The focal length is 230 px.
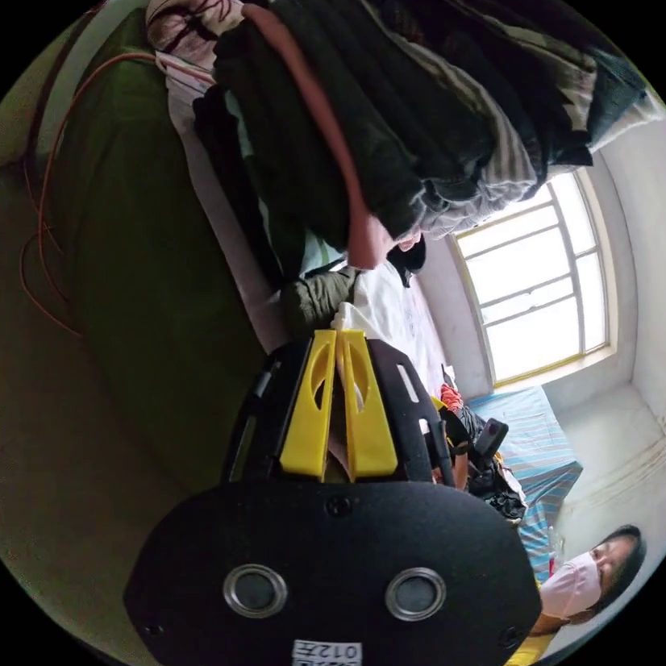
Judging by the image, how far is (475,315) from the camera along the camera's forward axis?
99.56 inches

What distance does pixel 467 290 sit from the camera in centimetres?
249.1

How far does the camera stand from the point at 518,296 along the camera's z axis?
2.31 meters

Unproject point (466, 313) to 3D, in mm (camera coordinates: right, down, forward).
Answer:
(1674, -251, 2572)

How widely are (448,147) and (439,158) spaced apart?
13mm

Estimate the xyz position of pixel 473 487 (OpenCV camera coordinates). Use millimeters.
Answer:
(1020, 1111, 1229)

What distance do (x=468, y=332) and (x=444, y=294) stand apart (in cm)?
58.4

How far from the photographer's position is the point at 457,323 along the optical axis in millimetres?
2644

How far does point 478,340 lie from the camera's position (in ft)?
8.50

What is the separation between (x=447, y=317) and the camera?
2.68 m

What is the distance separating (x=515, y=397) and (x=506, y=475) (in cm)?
147.2

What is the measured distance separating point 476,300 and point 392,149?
292.8cm

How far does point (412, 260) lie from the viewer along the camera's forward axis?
1.18 metres

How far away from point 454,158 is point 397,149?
0.05m

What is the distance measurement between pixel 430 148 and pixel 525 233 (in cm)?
307.1

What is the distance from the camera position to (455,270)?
2483 millimetres

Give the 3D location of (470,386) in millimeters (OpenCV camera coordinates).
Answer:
(1899, 734, 2764)

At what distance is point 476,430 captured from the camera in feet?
4.82
